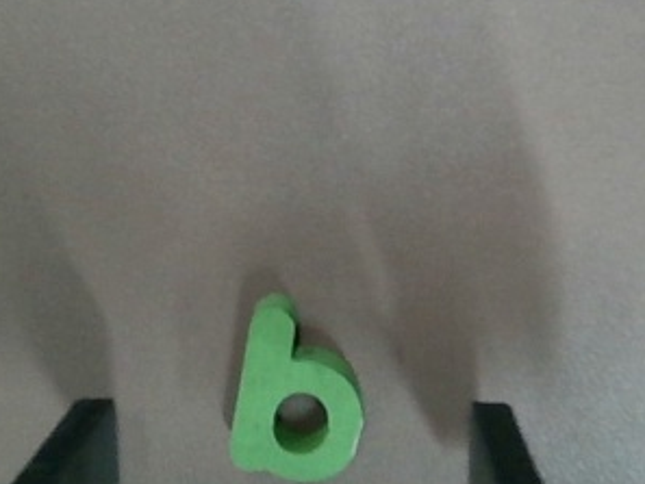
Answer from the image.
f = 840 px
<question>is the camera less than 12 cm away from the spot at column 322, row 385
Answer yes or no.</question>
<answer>No.</answer>
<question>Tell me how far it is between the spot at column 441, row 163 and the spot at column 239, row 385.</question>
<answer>5.9 cm.</answer>
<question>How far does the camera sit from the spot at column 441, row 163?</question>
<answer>15.8 cm.</answer>
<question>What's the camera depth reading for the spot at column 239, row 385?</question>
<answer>17.0 cm.</answer>
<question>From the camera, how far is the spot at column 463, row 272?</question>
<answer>16.2 cm.</answer>
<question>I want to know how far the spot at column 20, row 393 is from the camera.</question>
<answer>17.4 cm.</answer>
